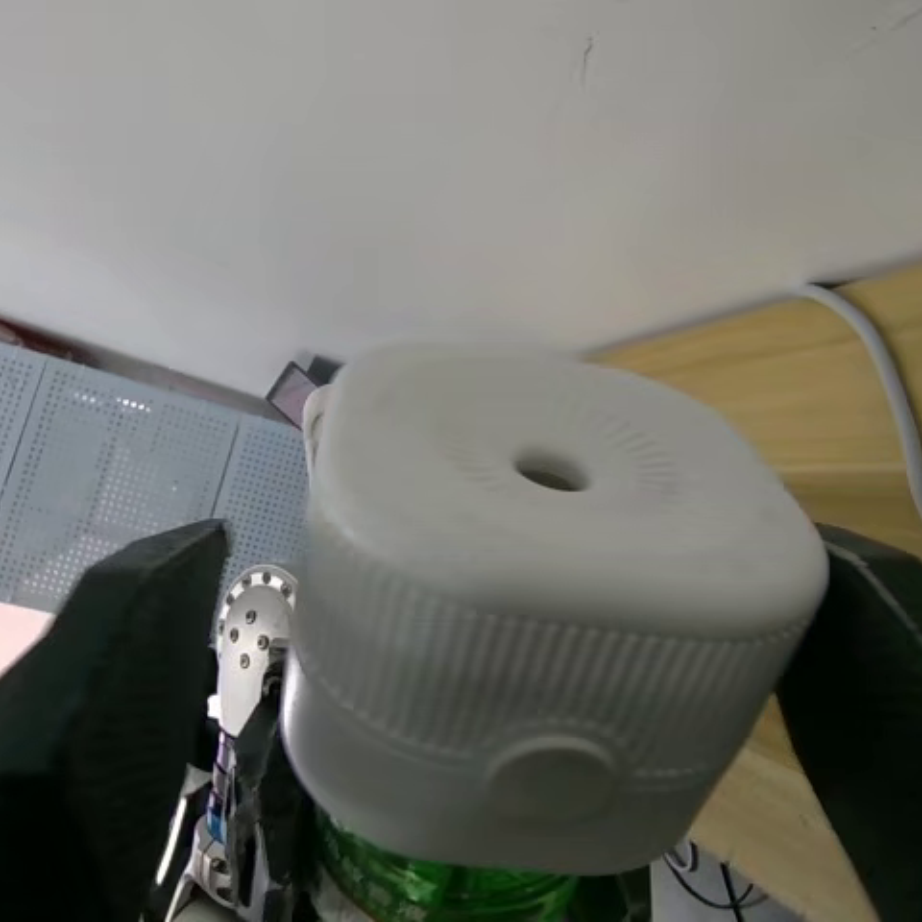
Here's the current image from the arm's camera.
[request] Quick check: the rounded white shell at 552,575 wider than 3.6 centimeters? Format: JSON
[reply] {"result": true}
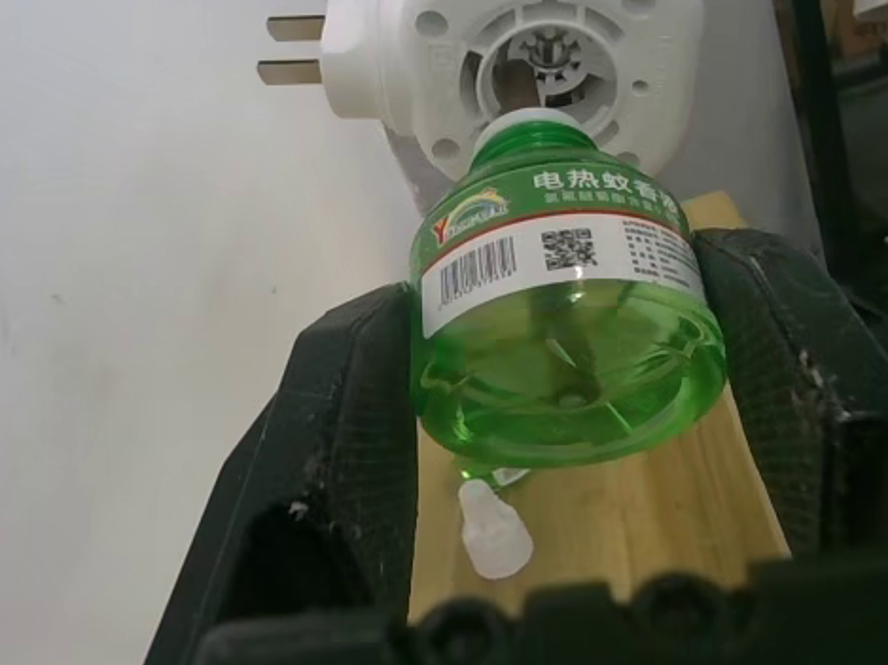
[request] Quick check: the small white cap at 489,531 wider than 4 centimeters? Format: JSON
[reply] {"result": false}
